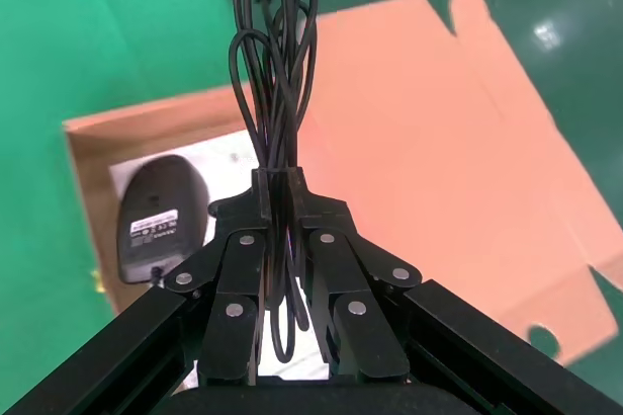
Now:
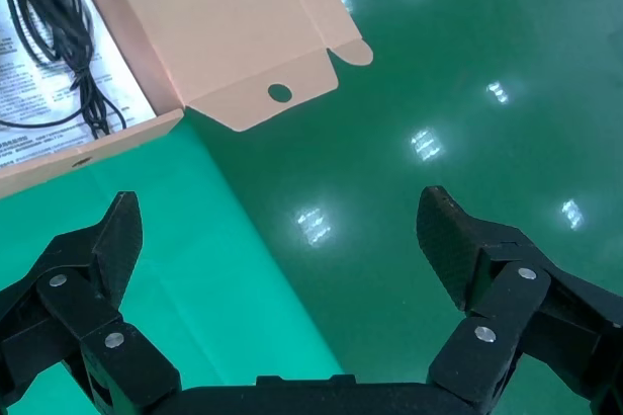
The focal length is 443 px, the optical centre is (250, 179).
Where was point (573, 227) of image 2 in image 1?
out of view
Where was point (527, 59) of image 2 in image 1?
out of view
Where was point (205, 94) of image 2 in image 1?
hidden
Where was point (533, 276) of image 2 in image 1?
on the gripper
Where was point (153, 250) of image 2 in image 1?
out of view
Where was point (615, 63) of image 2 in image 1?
out of view
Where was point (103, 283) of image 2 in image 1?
on the gripper
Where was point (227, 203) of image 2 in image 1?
out of view
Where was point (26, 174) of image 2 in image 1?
out of view
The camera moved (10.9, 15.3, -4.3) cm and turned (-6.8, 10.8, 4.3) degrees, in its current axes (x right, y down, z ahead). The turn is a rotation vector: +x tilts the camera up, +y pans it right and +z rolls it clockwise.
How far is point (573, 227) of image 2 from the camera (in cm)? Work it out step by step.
In image 1: out of view, so can't triangulate
Estimated depth ≈ 66.3 cm
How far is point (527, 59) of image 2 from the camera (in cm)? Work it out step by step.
In image 1: out of view, so can't triangulate
Estimated depth ≈ 76.9 cm
